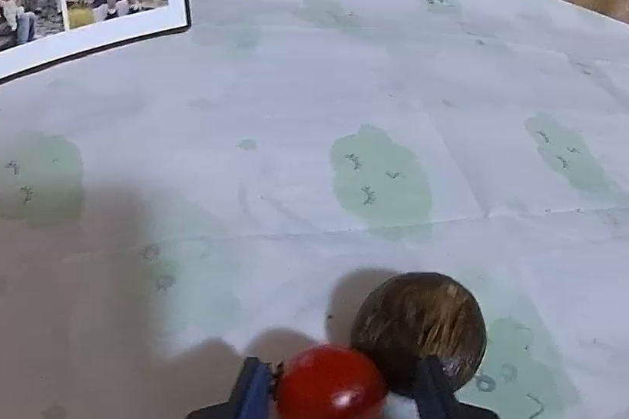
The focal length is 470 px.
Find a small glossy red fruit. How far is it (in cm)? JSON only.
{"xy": [330, 397], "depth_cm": 11.1}
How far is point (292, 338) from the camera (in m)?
0.15
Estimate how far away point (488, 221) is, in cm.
19.7
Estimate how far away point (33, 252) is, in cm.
14.9
